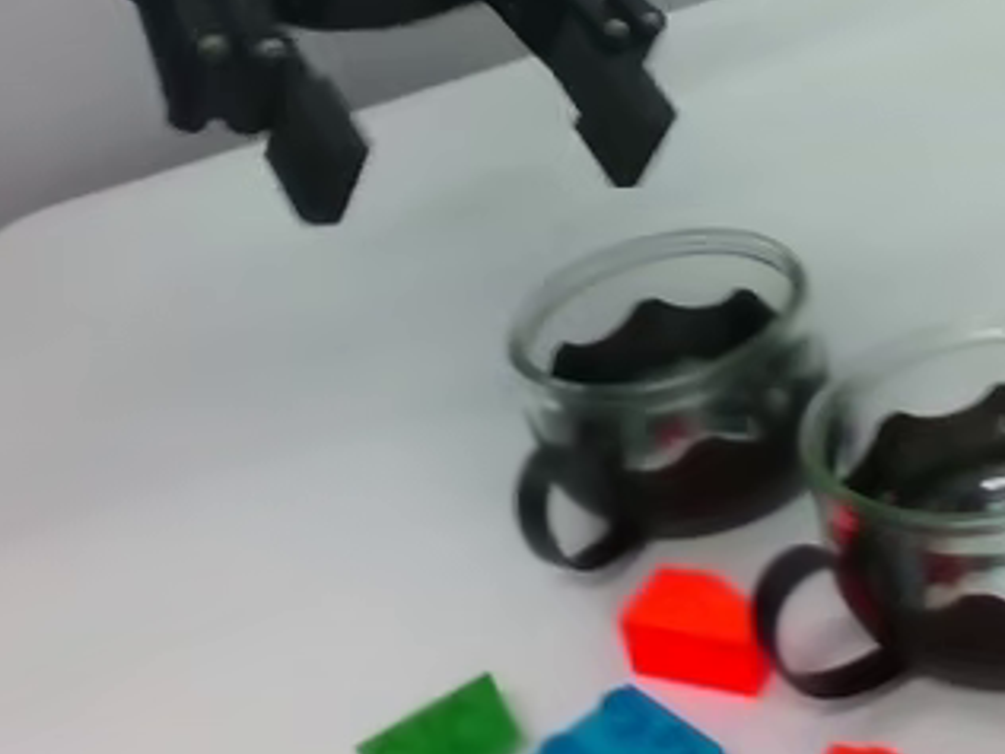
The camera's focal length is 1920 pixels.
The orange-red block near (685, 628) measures 2 cm across.
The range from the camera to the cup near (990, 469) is 43 cm.
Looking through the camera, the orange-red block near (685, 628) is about 42 cm away.
